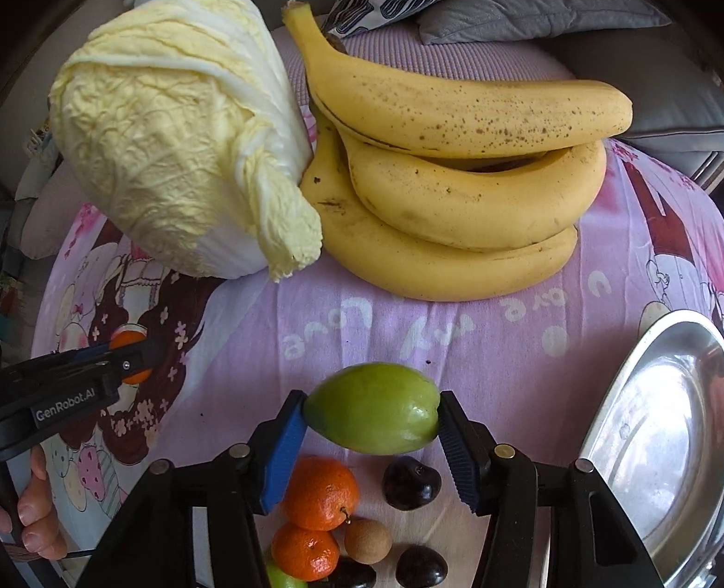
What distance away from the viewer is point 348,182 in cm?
13.0

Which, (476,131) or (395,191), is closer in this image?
(476,131)

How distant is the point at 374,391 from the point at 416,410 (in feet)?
0.055

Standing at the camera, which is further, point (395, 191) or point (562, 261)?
point (562, 261)

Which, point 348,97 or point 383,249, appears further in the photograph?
point 383,249

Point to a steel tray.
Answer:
(665, 435)

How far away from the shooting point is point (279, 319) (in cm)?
16.7

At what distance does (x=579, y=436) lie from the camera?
4.45 inches

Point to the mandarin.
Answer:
[130, 338]

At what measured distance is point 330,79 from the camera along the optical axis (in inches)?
3.34

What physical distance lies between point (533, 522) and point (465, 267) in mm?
120

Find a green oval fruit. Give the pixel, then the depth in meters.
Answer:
(373, 416), 0.092 meters

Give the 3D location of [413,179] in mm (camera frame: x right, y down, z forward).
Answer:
(22, -49, 113)

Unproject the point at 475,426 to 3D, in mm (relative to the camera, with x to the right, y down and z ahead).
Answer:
(39, 44, 84)

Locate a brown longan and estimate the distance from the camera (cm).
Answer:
(368,541), 10.3 cm

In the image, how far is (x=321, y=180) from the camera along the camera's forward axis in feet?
0.428

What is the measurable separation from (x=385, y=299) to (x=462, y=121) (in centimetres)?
10.4

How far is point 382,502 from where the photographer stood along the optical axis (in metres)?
0.123

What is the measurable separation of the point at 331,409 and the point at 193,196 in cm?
9.2

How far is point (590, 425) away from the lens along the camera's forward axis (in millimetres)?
93

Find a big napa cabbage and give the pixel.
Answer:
(178, 143)

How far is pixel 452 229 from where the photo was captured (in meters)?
0.116
